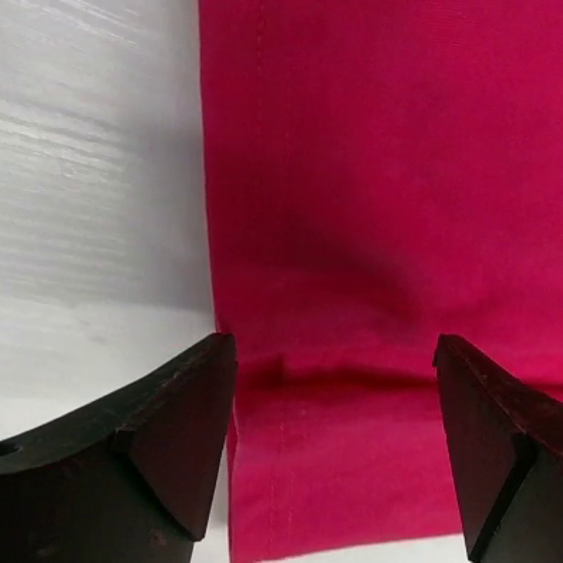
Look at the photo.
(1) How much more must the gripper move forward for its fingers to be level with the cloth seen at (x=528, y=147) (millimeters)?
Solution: About 37 millimeters
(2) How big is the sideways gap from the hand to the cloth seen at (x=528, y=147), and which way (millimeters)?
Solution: Right: 51 millimeters
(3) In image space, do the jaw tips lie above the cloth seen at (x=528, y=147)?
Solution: No
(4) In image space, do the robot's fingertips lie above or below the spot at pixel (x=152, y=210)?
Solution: Below
